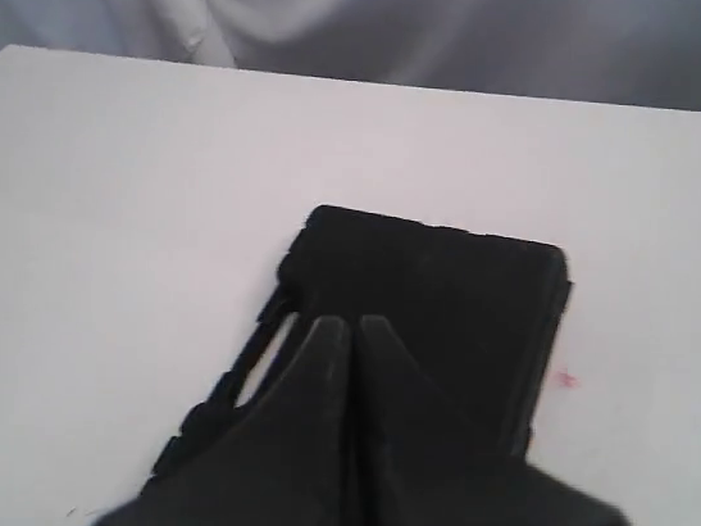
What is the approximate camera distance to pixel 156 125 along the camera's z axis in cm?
75.1

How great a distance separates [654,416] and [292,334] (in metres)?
0.253

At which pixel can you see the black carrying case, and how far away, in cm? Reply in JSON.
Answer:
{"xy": [445, 290], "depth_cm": 45.1}

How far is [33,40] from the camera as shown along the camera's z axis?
1055 mm

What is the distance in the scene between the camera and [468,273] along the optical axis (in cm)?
45.5

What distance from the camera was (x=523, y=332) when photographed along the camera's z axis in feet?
1.377

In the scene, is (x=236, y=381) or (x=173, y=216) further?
(x=173, y=216)

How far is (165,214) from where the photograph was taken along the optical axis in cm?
65.1

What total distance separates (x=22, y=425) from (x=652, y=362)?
49.2 centimetres

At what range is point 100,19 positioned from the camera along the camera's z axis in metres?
0.990

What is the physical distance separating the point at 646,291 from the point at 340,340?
440 mm

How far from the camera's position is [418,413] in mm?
82

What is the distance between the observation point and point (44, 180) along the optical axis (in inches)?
28.86

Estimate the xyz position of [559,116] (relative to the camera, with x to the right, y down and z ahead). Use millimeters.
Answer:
(203, -143, 613)

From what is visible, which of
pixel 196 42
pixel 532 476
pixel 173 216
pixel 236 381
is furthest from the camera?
pixel 196 42

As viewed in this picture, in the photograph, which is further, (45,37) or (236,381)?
(45,37)

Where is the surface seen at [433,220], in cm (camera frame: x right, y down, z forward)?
(7.5, -3.9, 56.9)

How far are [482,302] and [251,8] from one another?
0.644 meters
